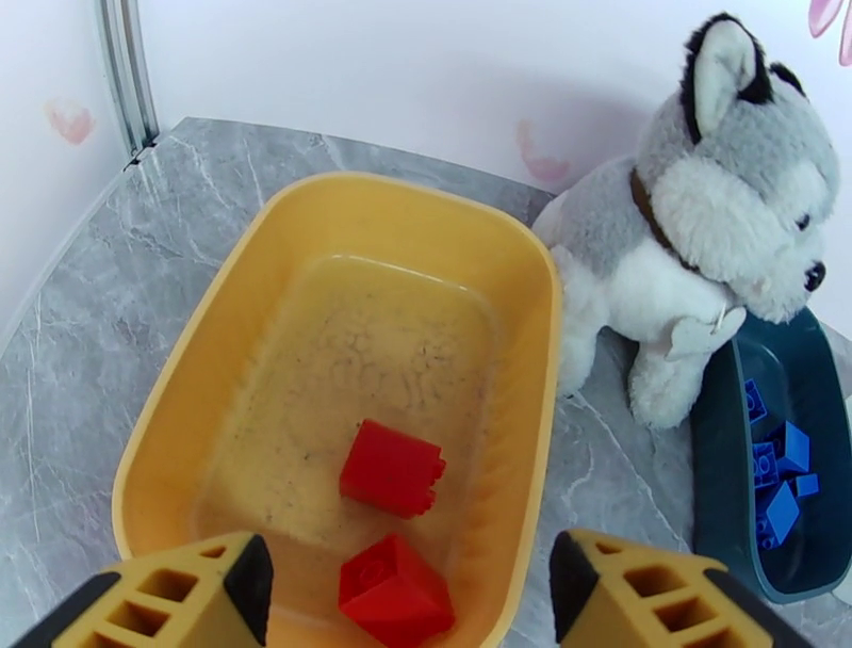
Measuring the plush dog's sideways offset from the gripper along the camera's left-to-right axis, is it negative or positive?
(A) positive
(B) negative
A
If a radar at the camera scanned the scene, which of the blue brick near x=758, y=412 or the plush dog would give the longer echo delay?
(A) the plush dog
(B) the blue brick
B
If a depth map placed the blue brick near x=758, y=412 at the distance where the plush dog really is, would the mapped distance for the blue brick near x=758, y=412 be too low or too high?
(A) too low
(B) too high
A
